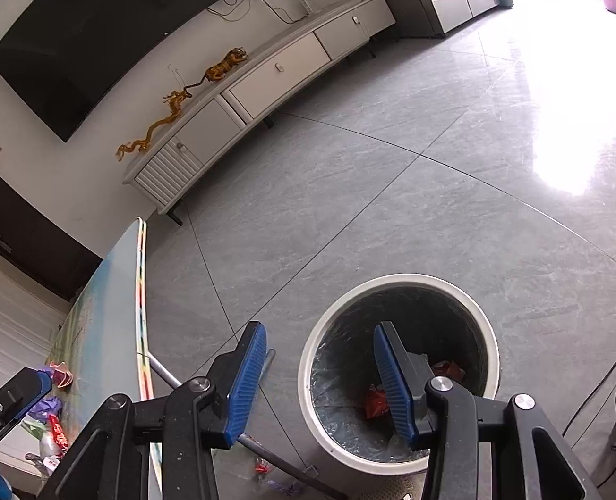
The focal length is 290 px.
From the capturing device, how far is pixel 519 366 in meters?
0.403

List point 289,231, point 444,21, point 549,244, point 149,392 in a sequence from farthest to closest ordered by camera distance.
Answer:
point 444,21 → point 289,231 → point 549,244 → point 149,392

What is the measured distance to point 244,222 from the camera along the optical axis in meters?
1.118

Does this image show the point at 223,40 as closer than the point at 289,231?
No

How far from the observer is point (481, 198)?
25.27 inches

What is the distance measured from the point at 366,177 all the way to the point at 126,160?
1326 mm

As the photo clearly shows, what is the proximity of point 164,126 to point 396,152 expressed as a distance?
3.866 ft

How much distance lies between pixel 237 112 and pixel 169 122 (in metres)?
0.376

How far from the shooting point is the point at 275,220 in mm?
1022

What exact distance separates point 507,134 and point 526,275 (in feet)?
1.616

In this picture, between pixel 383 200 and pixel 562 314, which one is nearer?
pixel 562 314

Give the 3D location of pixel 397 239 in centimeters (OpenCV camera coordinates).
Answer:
(22.6, -2.7, 71.5)

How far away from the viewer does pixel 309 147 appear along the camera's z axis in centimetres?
118.7

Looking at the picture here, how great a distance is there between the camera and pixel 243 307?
86.7 cm

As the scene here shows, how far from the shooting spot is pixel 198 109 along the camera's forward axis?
1.204 metres

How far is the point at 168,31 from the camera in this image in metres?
1.072

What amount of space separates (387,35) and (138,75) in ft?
5.157

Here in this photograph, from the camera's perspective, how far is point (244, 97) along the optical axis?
1.285m

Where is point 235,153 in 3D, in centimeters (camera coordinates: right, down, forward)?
(-42.1, -55.9, 157.9)

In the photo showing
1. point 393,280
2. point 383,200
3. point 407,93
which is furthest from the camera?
point 407,93

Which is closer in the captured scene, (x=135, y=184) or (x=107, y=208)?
(x=135, y=184)

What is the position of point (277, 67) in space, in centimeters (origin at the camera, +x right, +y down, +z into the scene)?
(-16.6, -93.2, 126.5)

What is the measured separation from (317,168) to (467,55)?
3.276 ft
